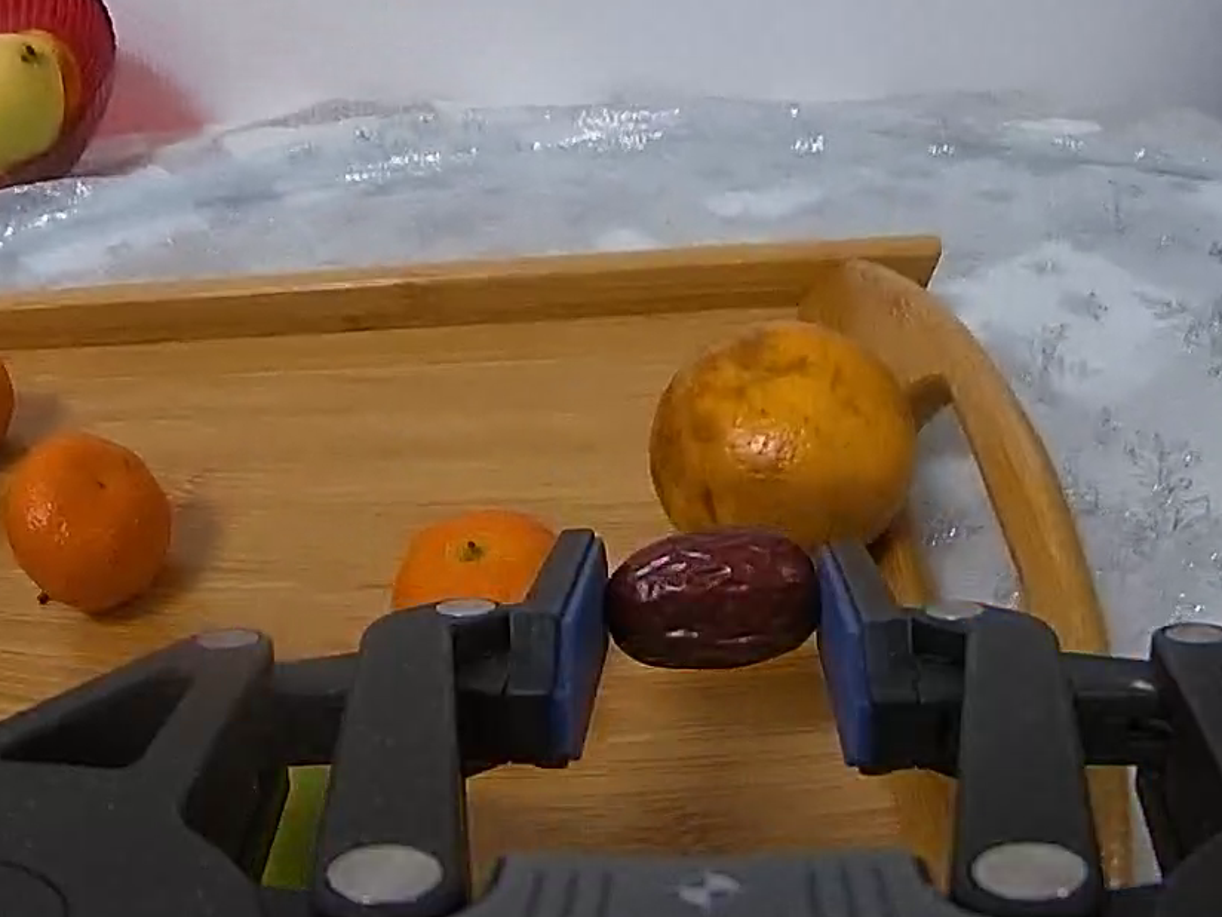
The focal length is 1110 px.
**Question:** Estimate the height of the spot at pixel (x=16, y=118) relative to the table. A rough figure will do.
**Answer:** 1 in

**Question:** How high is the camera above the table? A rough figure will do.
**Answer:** 6 in

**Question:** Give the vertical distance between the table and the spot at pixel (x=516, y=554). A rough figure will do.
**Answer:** 1 in

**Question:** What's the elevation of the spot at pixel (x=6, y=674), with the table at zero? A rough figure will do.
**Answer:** 0 in

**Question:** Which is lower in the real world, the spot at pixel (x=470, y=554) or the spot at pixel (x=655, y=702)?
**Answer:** the spot at pixel (x=655, y=702)

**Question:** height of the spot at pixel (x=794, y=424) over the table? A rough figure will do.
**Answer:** 2 in

